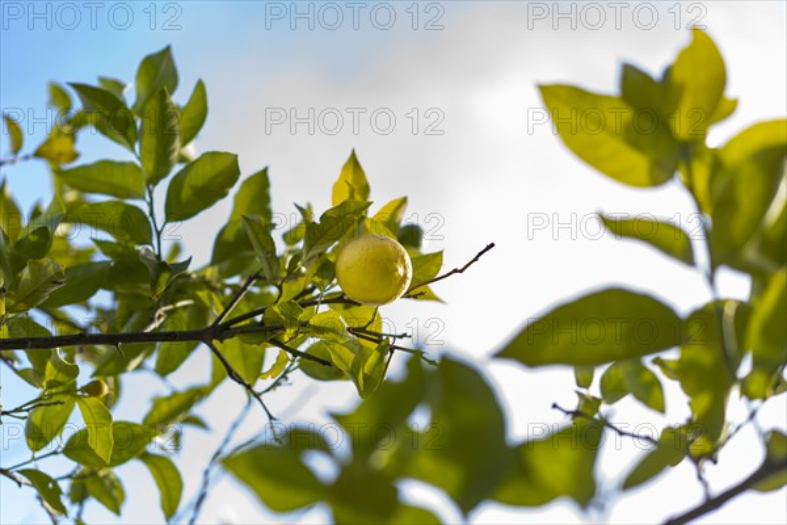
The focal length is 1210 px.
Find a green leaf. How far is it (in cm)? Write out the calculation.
Location: (596, 331)
Edges: (497, 353), (677, 316)
Apparent span = sqrt((677 - 497)^2 + (353 - 316)^2) = 184 px
True span: about 9.6 cm
Depth = focal length * true span / apparent span = 1210 * 9.6 / 184 = 63.1 cm
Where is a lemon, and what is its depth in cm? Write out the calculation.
Location: (374, 269)
Edges: (336, 264), (412, 276)
Apparent span = sqrt((412 - 336)^2 + (276 - 264)^2) = 77 px
True span: about 6.3 cm
Depth = focal length * true span / apparent span = 1210 * 6.3 / 77 = 99.0 cm
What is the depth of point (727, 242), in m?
0.63
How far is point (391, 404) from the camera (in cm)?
58.1
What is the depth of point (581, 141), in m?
0.70
